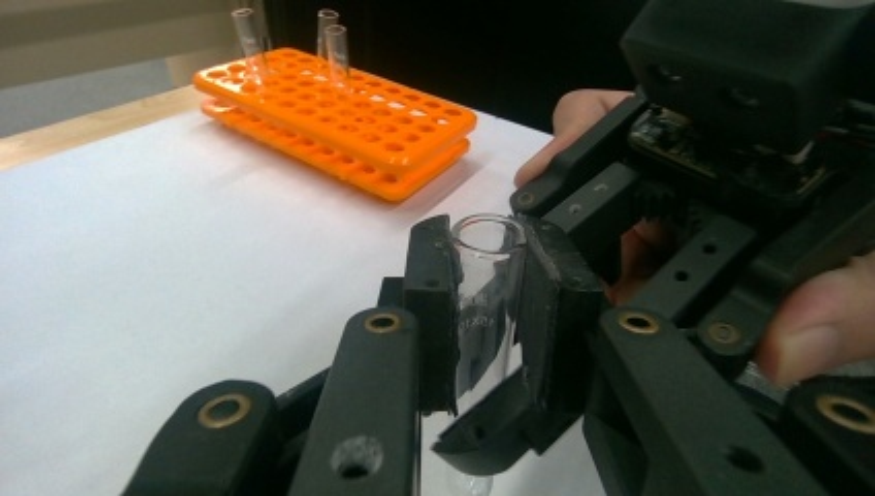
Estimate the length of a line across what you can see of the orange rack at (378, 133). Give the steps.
Actual size: about 25.0 cm
Opposite edges: (197, 74), (453, 162)
Size in pixels = sqrt((453 - 197)^2 + (162 - 74)^2) = 271 px
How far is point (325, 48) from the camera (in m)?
0.372
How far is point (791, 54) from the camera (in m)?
0.080
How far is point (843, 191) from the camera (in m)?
0.098
